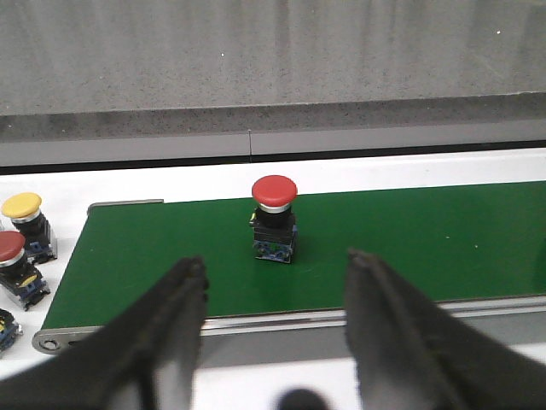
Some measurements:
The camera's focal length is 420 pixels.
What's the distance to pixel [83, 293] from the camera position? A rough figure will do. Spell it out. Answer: Thirty-five centimetres.
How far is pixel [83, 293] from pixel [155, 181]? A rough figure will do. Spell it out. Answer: Twenty-five centimetres.
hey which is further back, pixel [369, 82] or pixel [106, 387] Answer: Pixel [369, 82].
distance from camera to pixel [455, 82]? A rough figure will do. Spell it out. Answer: Sixty-one centimetres.
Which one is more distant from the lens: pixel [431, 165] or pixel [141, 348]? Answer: Pixel [431, 165].
